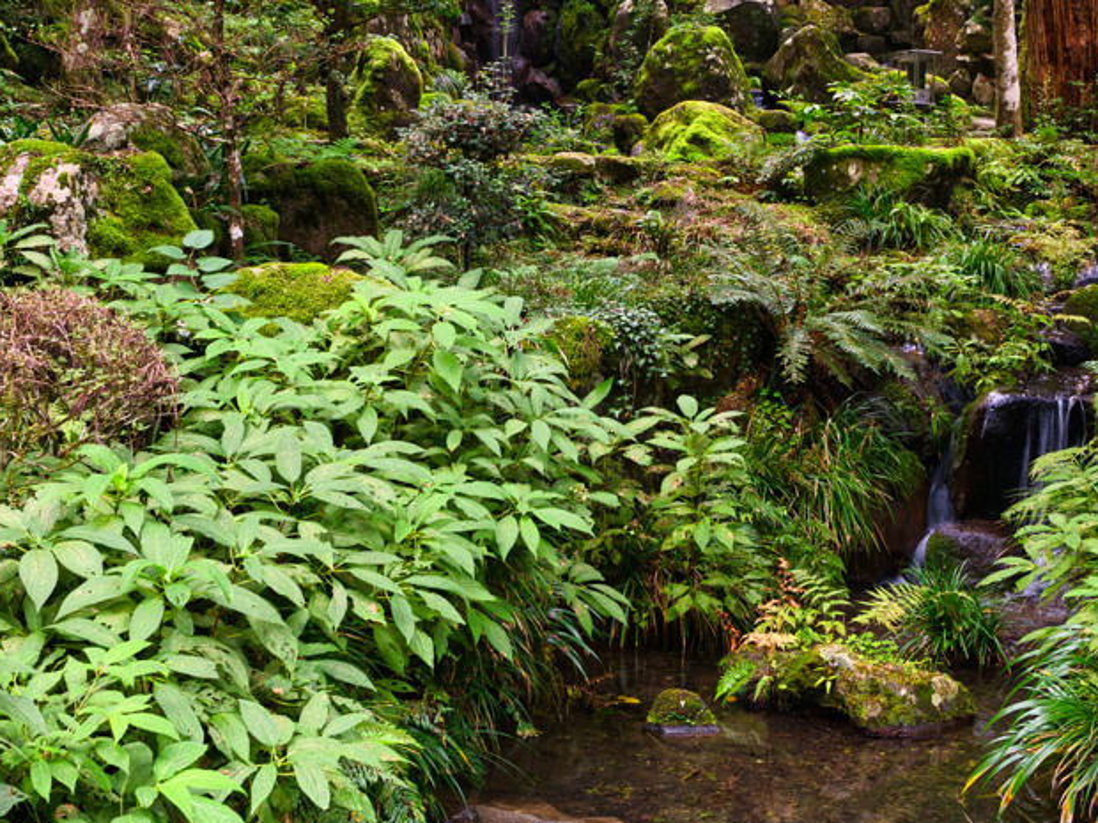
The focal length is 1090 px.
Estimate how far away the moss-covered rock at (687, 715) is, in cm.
539.8
